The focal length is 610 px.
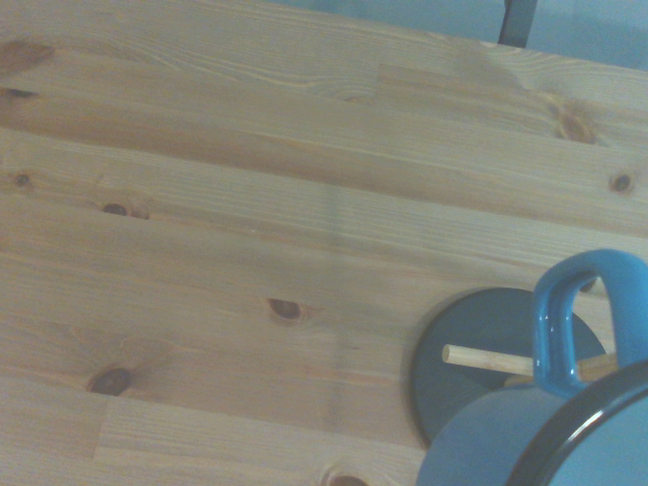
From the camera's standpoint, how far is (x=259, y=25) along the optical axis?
55.5cm

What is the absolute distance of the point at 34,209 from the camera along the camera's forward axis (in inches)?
19.43

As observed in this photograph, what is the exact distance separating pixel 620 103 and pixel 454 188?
0.18 m

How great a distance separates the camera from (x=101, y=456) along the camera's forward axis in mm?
444

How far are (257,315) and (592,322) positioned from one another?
10.53 inches

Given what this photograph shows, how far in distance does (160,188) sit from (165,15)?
167mm

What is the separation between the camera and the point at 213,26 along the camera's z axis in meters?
0.55

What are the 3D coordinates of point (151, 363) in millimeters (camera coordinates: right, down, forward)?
(-128, 86, 464)

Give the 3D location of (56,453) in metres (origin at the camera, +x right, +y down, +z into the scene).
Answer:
(-0.189, 0.145, 0.442)

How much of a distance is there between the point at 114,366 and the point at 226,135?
0.21 m

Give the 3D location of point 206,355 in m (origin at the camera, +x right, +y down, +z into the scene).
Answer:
(-0.088, 0.081, 0.468)

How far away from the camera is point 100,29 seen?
0.55 meters

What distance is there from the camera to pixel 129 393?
18.00 inches

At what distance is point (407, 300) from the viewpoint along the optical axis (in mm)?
491

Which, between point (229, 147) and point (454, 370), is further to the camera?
point (229, 147)

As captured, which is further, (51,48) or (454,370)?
(51,48)

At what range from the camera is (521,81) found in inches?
21.94

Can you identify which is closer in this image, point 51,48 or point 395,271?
point 395,271

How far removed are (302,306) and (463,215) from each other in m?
0.16

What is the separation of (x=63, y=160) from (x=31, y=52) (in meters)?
0.11

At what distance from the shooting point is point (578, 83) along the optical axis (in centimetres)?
56.1
